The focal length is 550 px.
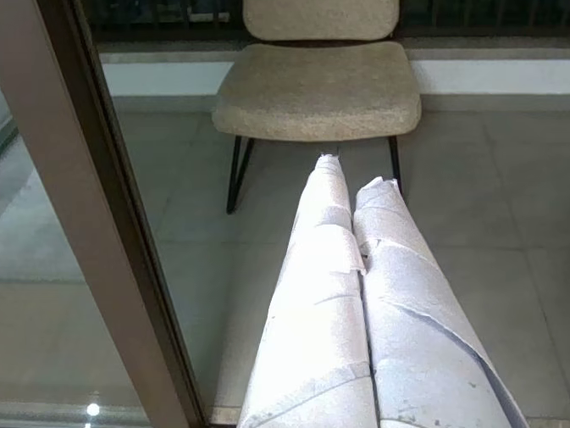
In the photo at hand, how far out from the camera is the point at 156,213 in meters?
1.841

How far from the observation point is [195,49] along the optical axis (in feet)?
6.994

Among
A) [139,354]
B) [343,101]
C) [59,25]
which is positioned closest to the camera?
[59,25]

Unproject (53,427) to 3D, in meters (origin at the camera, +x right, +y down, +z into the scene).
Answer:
(-0.501, 0.467, 1.176)

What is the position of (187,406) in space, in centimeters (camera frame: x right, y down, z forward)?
(-19.2, 38.7, 107.7)

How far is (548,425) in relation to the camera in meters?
1.176

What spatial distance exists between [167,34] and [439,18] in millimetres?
1059

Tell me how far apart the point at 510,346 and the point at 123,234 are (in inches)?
41.29

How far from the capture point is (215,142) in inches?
82.96

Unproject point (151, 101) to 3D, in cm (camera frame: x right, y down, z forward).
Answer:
(-54.2, -45.6, 229.1)

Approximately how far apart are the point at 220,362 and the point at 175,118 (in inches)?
45.53

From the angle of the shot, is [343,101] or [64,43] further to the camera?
[343,101]

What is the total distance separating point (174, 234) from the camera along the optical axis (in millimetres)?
1776

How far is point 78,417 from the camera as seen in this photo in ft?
3.859

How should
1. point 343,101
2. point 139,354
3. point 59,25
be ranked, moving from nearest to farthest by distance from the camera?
point 59,25, point 139,354, point 343,101

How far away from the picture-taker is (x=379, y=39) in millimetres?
1879

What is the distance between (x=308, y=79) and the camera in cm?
170.8

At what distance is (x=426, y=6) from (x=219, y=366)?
150.9 centimetres

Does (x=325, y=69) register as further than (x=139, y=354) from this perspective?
Yes

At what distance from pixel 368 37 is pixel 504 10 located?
0.588 m

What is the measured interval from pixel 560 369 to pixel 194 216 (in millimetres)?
1174

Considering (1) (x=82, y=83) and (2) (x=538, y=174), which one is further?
(2) (x=538, y=174)

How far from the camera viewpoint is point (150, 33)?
2226 mm
